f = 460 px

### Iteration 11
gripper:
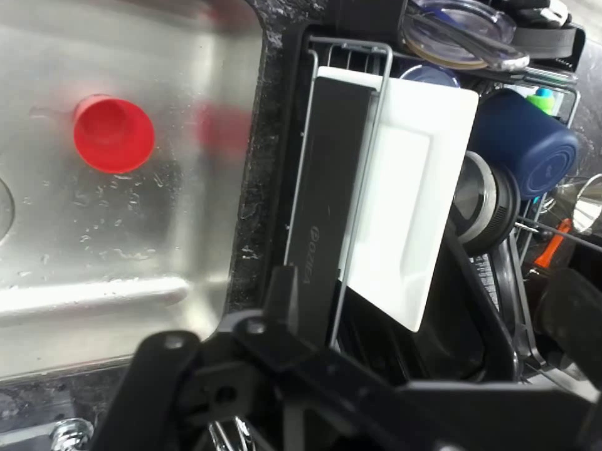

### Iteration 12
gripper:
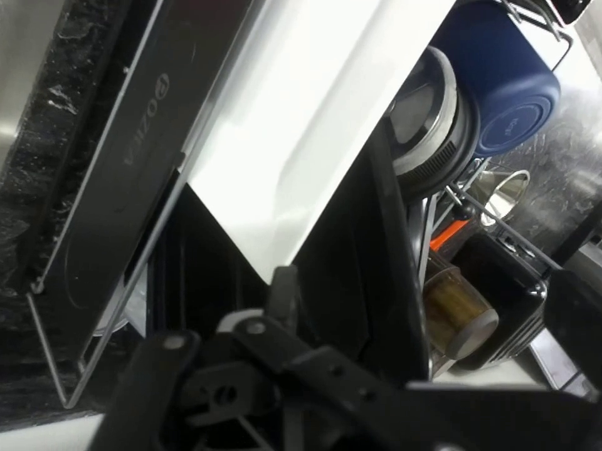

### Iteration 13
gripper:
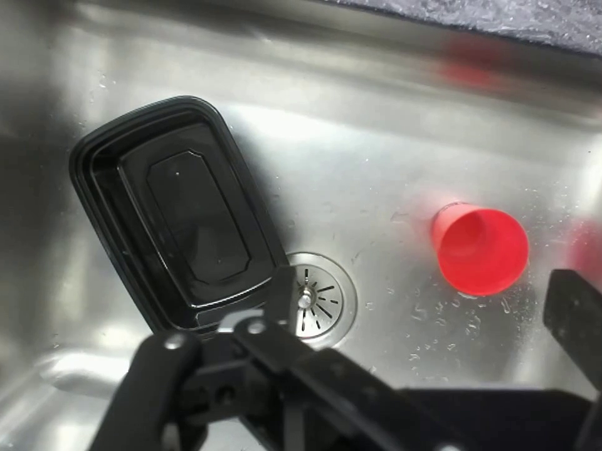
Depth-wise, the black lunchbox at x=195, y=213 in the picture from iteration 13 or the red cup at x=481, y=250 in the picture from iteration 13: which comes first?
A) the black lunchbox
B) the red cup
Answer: B
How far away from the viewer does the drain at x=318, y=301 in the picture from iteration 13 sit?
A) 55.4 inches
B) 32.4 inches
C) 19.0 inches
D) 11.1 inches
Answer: C
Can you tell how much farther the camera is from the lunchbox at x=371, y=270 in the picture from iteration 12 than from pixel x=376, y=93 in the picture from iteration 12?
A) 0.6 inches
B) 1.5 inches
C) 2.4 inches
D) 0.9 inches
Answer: B
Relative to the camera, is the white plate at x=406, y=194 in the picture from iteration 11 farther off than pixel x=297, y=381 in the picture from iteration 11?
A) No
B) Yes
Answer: B
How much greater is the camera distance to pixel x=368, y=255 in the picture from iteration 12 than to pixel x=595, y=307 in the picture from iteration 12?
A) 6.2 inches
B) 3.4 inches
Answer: B
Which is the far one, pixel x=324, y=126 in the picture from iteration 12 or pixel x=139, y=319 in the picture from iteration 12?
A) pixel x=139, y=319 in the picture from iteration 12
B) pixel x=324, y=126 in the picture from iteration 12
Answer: A
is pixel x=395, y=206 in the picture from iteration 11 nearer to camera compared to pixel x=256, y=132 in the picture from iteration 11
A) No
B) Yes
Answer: B
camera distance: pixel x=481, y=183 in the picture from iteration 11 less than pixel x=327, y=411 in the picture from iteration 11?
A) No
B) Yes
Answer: A
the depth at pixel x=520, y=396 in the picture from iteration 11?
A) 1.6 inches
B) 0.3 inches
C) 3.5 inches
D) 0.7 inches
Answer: C
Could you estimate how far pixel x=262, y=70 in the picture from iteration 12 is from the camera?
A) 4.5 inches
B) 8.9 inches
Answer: B
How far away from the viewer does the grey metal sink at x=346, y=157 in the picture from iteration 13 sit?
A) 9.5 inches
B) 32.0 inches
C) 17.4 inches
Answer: C
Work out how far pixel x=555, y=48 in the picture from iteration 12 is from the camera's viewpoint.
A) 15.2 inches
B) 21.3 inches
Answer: A
